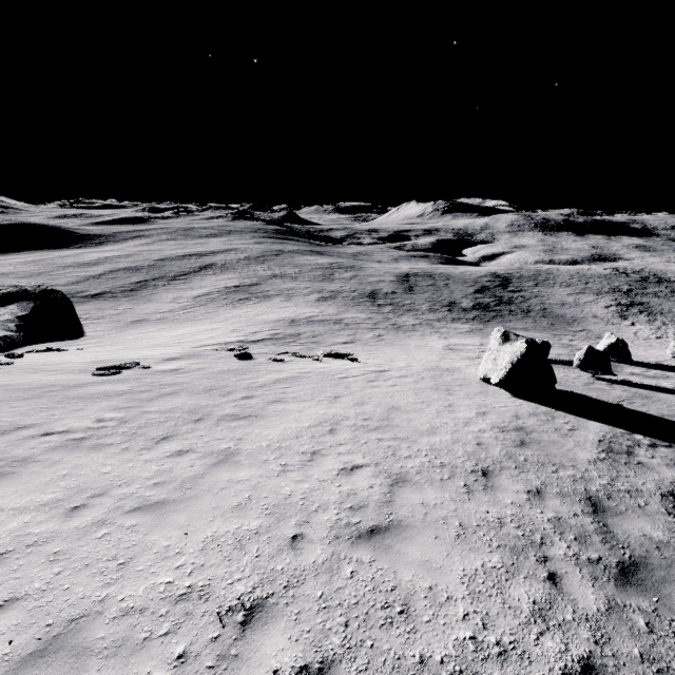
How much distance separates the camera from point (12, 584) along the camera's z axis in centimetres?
459

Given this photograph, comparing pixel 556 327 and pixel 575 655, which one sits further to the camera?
pixel 556 327

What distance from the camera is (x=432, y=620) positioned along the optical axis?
176 inches

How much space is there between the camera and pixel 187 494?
22.3ft

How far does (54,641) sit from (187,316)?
41759 millimetres

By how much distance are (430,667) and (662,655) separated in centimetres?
310

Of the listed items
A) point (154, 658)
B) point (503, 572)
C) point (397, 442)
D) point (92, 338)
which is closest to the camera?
point (154, 658)

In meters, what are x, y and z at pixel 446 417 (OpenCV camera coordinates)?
(3.57, 2.60, 11.03)

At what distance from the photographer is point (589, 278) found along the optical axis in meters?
65.5

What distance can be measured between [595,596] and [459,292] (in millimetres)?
54249

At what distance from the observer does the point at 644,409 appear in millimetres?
12742

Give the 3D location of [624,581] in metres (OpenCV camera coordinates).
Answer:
(4.55, 3.87, 5.34)

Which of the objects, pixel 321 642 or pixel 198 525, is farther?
pixel 198 525

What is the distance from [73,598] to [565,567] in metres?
7.29

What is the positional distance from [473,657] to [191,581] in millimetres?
3791

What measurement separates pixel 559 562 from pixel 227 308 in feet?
146

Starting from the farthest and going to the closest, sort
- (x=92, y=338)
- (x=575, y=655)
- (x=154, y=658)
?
(x=92, y=338)
(x=575, y=655)
(x=154, y=658)

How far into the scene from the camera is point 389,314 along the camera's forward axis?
4203 centimetres

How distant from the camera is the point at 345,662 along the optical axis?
391 cm

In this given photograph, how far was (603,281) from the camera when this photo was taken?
6412 cm

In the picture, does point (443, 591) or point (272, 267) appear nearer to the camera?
point (443, 591)

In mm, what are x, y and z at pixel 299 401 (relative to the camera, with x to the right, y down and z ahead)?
(-1381, 2289, 12109)

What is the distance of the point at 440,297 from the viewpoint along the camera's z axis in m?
52.2
